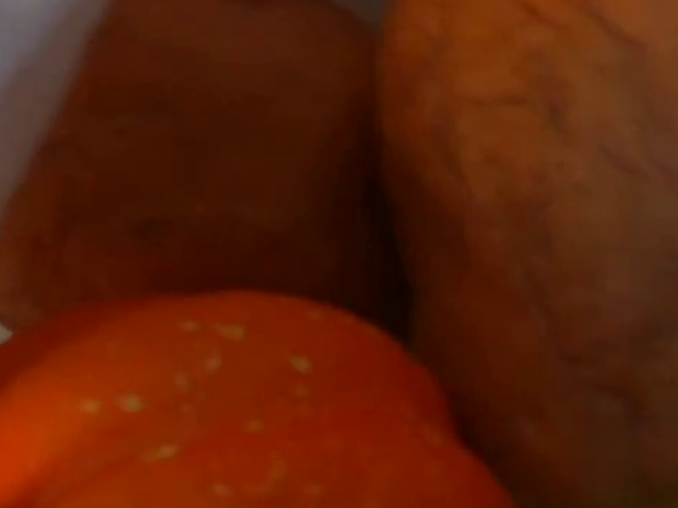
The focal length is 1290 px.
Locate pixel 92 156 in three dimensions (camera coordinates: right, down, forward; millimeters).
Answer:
(-27, -11, 140)

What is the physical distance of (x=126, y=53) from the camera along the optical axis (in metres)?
0.140

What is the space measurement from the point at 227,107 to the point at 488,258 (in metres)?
0.035

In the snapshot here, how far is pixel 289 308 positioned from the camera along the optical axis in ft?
0.382

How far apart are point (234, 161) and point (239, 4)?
0.72 inches

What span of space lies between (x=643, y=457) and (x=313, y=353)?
0.034 meters

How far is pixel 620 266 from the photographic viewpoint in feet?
0.396

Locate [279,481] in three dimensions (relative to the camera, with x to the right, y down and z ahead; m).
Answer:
(-0.005, 0.018, 0.099)

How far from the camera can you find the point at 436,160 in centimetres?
12.8

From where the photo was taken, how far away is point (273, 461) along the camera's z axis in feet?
0.329

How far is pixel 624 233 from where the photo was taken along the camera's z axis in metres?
0.120

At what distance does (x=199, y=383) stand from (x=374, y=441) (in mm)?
16

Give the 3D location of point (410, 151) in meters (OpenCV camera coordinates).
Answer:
(0.007, -0.010, 0.131)

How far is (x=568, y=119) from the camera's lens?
0.121 meters

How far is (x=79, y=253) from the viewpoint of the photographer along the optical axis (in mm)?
140

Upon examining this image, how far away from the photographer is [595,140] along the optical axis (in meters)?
0.120
